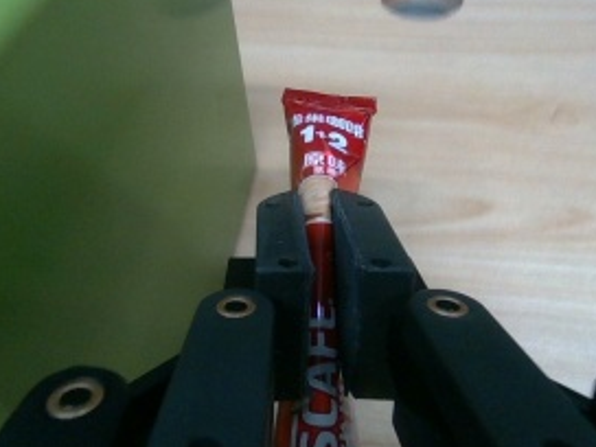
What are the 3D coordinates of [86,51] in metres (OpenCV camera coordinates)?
(-0.035, -0.029, 0.077)

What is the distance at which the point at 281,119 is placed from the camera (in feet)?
0.782

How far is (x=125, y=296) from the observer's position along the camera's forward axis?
98mm

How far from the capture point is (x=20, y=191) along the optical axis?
6.4 centimetres

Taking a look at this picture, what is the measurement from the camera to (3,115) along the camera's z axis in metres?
0.059

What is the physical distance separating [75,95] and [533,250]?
169mm

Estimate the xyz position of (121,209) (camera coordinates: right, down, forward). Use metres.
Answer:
(-0.035, -0.003, 0.093)

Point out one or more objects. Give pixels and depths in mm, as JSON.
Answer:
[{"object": "green box", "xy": [23, 169], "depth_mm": 64}, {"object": "red sachet", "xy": [329, 136], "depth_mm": 124}]

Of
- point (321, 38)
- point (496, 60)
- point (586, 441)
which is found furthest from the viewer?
point (321, 38)

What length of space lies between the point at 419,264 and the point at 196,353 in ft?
0.443

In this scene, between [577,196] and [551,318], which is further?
[577,196]

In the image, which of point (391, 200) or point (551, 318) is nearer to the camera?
point (551, 318)

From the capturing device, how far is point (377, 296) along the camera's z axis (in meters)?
0.077

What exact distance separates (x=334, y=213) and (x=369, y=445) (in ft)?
0.276

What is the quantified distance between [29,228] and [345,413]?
0.192 feet

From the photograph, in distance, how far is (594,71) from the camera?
0.812 feet

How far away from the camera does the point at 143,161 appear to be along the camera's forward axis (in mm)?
101

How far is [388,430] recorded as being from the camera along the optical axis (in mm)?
147
